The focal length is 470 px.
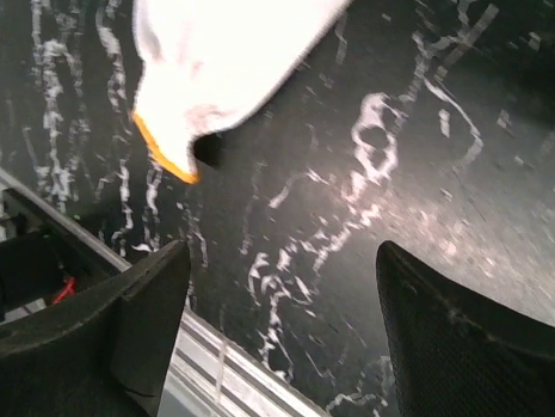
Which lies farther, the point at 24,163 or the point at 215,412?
the point at 24,163

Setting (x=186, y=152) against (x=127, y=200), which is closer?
(x=186, y=152)

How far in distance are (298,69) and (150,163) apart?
0.490 feet

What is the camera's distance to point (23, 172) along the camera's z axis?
0.478m

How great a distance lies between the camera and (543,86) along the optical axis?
0.582 feet

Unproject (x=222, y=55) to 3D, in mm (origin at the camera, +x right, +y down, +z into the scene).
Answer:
(-31, -87, 265)

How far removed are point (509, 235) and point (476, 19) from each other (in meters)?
0.093

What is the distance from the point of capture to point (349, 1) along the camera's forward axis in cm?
21.7

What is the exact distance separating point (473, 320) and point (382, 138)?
154 mm

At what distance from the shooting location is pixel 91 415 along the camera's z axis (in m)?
0.078

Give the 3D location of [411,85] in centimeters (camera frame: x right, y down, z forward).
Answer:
(6.1, -5.6, 21.0)

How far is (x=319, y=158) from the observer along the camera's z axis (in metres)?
0.252

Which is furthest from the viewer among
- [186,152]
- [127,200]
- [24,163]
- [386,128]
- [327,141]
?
[24,163]

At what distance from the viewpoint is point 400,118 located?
0.217 meters

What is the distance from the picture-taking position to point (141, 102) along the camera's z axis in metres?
0.308

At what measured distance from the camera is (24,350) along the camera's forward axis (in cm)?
6.2

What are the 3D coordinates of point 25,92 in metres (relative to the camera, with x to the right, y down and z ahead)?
(-0.232, -0.107, 0.431)

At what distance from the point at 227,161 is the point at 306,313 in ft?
0.348

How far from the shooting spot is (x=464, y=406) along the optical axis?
0.076m

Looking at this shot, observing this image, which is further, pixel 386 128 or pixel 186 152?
pixel 186 152

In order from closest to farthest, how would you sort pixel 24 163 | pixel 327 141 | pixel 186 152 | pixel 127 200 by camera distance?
pixel 327 141 < pixel 186 152 < pixel 127 200 < pixel 24 163

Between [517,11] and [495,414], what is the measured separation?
165 mm

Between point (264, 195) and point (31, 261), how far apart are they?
10.27 inches
